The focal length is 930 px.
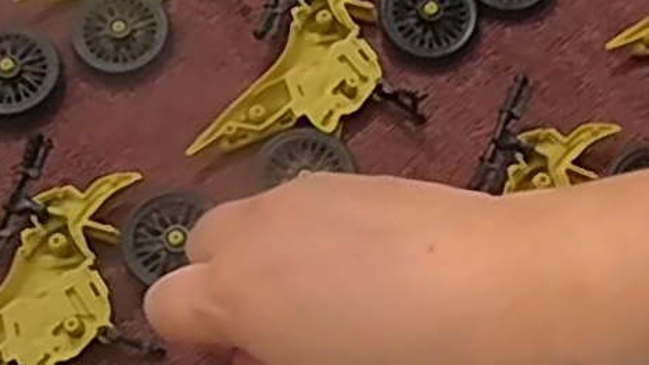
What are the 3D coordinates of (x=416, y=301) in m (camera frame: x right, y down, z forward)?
(0.023, 0.029, 0.230)

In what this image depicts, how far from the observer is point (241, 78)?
355mm

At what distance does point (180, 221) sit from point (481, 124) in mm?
118

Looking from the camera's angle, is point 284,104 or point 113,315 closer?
point 113,315

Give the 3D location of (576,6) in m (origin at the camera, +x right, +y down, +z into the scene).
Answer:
(0.099, -0.070, 0.372)

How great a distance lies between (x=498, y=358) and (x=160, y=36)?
195mm

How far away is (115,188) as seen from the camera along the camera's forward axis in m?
0.33

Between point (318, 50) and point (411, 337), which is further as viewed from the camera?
point (318, 50)

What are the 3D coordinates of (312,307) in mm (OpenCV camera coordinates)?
(-3, 32, 237)

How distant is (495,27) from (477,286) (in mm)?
166

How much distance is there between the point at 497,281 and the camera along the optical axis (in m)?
0.23

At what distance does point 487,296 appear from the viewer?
22.7 centimetres

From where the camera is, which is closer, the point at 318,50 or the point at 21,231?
the point at 21,231

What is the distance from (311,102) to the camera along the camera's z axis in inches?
13.60

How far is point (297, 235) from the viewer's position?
24.7 centimetres

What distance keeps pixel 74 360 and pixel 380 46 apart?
160mm

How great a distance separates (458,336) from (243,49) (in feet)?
0.57

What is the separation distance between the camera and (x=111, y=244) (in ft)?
1.05

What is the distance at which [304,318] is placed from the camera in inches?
9.36

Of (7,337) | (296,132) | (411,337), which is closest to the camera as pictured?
(411,337)

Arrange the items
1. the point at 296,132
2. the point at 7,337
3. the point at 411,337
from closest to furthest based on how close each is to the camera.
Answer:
the point at 411,337 → the point at 7,337 → the point at 296,132

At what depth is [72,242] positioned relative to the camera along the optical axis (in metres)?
0.32
